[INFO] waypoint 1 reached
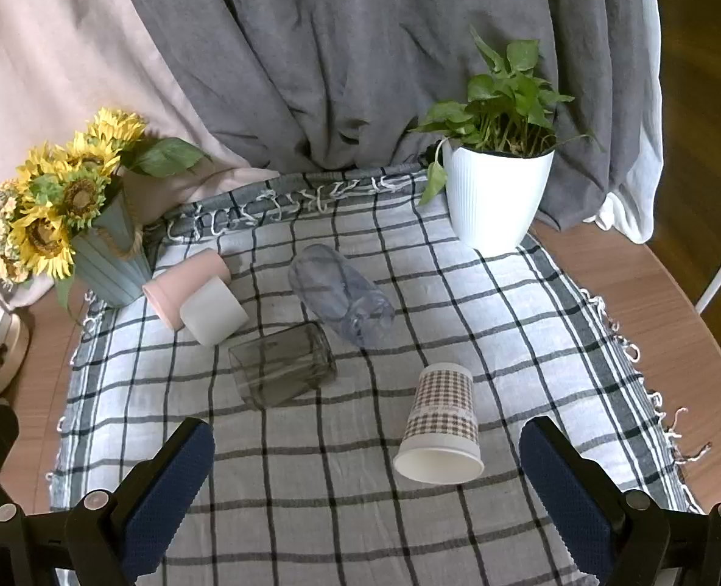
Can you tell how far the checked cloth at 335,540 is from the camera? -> about 10.7 inches
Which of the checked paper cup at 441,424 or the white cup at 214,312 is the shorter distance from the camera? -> the checked paper cup
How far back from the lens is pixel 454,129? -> about 14.5 inches
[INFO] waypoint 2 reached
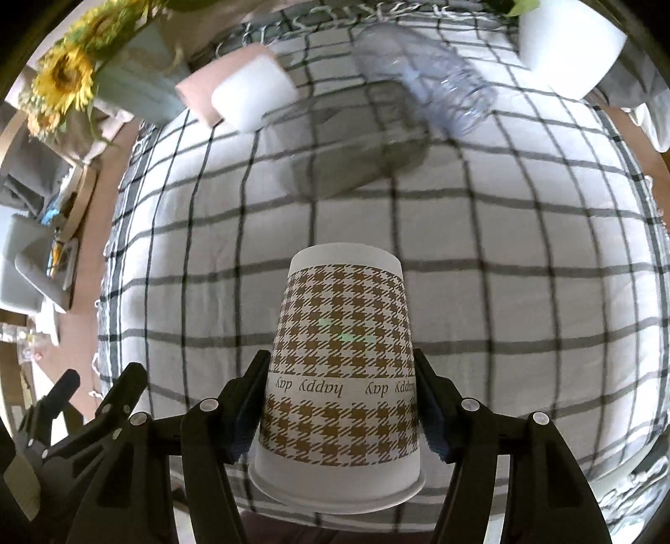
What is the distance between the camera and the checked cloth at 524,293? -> about 5.6 inches
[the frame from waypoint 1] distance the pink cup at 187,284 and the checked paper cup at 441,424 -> about 13.2 inches
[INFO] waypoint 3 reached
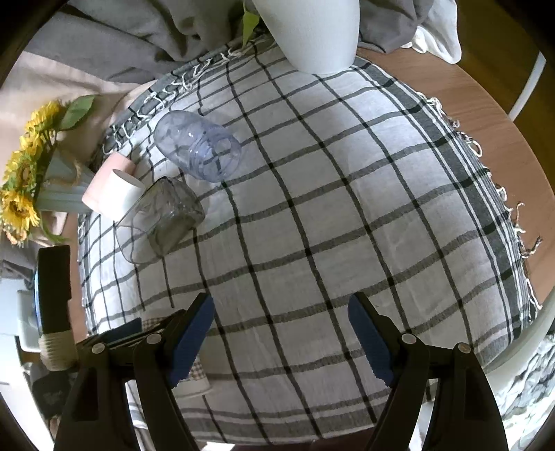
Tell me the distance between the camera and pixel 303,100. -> about 9.4 inches
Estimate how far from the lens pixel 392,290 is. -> about 6.6 inches
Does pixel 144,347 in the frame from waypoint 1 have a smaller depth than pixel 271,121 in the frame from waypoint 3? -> no
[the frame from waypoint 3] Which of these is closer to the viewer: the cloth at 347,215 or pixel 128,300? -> the cloth at 347,215
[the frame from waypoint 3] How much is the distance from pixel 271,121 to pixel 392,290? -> about 9.4 inches
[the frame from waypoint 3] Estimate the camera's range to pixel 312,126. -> about 8.9 inches
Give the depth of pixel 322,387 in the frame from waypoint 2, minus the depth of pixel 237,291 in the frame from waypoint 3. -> -5.3 inches
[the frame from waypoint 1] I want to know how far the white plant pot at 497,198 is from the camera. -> about 16.1 inches
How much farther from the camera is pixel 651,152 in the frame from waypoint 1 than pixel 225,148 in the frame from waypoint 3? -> 7.2 inches
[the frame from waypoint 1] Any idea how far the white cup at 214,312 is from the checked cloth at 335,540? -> about 10.7 inches
